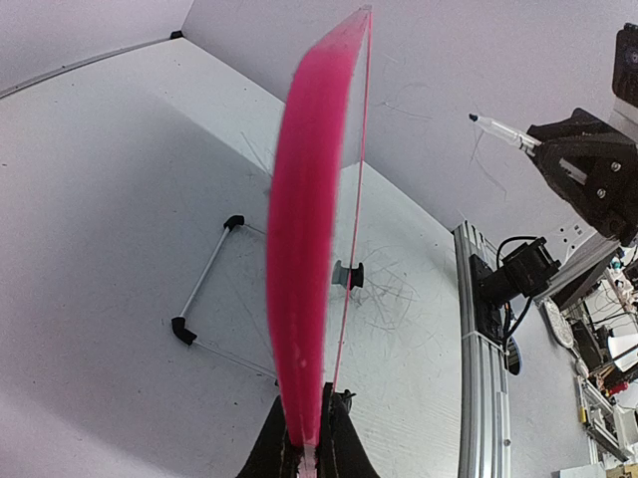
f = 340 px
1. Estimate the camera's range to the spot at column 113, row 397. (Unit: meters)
0.200 m
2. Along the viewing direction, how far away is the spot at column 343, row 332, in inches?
14.2 in
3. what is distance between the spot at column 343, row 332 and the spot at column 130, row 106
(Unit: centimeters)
39.9 cm
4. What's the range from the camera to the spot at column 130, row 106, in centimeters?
39.5 cm
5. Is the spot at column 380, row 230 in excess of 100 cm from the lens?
no
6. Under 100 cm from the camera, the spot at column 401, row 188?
yes
